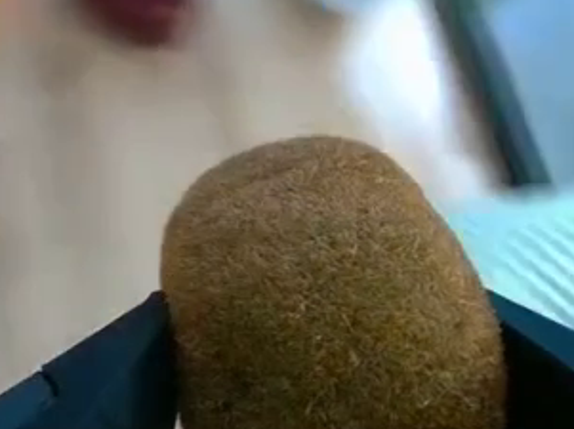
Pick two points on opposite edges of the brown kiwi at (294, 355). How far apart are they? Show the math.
True size ≈ 4.7 cm
Endpoints: (177, 373), (498, 326)
Size in the image = √((498 − 177)² + (373 − 326)²) = 324 px
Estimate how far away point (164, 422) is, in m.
0.092
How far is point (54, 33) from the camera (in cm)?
39.4
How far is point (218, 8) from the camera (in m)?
0.456
